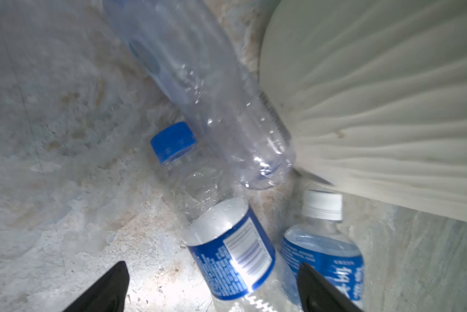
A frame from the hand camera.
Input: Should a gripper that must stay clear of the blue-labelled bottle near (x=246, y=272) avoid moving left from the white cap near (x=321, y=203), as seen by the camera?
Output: yes
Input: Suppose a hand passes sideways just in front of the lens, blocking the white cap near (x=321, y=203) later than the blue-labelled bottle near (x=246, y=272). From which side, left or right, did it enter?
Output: left
